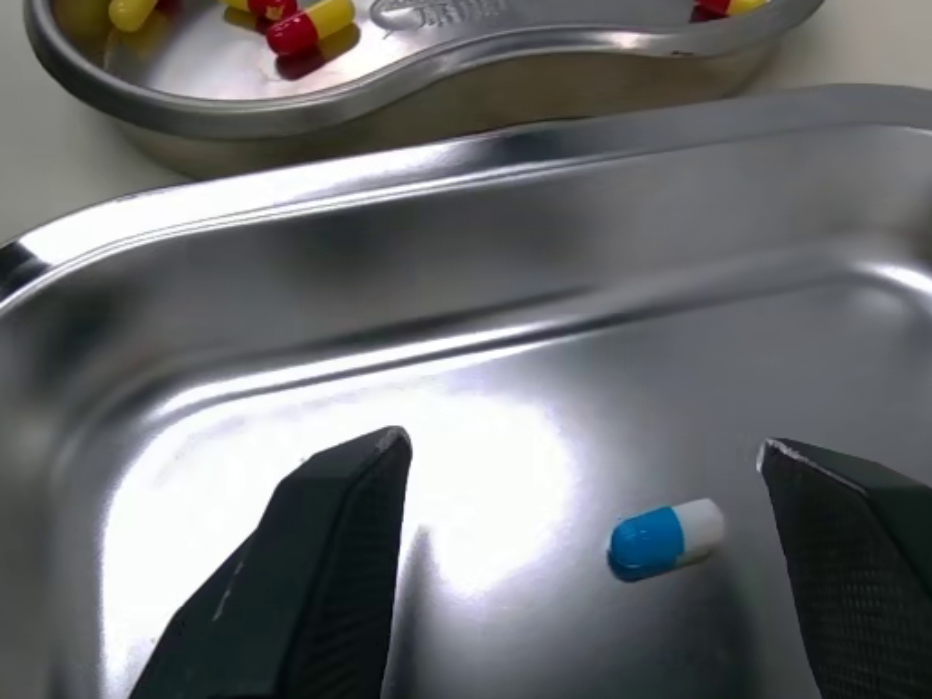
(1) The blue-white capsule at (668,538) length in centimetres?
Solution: 2.0
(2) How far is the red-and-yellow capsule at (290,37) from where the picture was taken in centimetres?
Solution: 16.2
